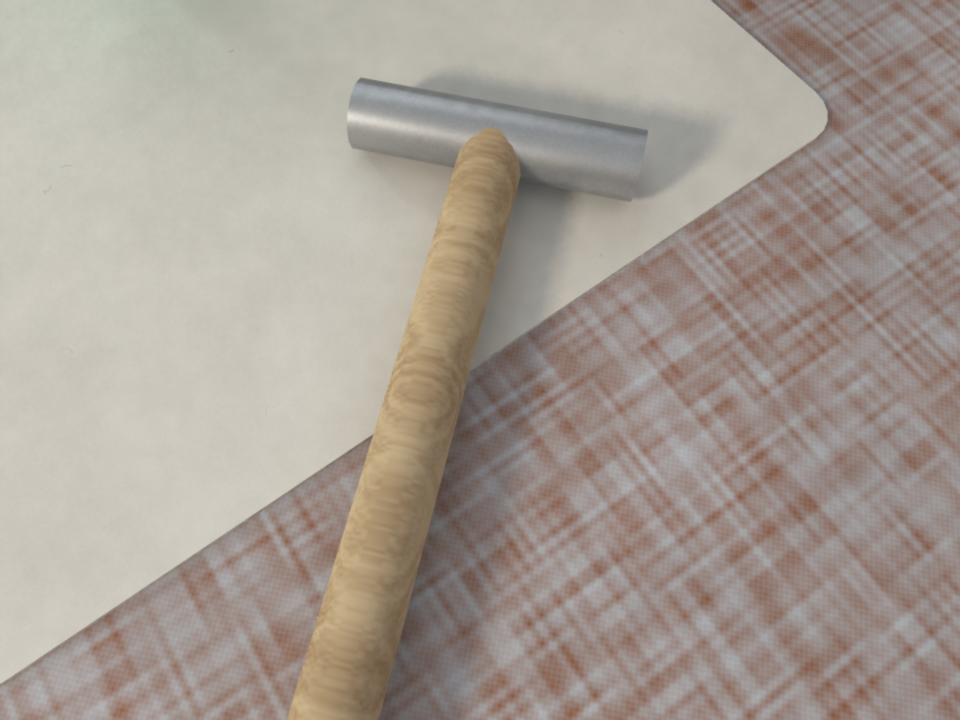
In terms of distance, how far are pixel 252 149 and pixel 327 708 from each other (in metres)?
0.210

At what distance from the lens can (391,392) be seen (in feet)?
0.761

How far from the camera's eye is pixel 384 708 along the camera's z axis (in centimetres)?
21.9

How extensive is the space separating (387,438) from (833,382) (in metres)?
0.158

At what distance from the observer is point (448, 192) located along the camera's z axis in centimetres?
26.3

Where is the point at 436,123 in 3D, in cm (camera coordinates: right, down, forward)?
(-1.6, -8.7, 26.8)

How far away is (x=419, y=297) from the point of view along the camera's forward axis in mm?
245

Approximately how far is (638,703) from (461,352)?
12.0 cm

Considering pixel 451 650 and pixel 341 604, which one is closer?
pixel 341 604

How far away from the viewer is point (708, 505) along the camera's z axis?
24.1cm

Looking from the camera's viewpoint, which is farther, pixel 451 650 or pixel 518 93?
pixel 518 93

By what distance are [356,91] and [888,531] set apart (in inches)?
9.44

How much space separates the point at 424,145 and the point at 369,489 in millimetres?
131

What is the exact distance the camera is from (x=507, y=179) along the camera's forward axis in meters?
0.263

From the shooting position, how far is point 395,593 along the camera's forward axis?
20.9 centimetres

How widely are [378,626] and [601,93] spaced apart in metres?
0.225

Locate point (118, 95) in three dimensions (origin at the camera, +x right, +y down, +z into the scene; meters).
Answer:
(-0.151, -0.111, 0.306)

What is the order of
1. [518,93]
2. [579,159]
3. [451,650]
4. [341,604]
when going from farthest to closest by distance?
[518,93] > [579,159] > [451,650] > [341,604]

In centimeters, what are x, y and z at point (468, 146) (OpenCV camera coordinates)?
(-0.4, -7.8, 26.6)

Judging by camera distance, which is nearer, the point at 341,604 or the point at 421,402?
the point at 341,604

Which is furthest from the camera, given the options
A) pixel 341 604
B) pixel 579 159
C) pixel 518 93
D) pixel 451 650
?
pixel 518 93

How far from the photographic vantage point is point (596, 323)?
26.7 cm

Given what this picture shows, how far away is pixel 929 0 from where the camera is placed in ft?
1.069
